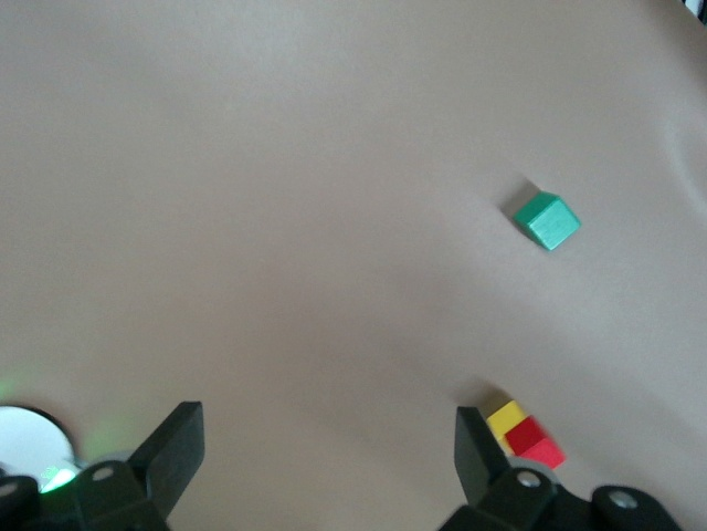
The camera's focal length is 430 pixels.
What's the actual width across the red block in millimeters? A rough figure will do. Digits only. 43
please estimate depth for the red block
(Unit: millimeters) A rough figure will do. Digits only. 563
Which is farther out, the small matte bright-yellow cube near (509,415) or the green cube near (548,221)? small matte bright-yellow cube
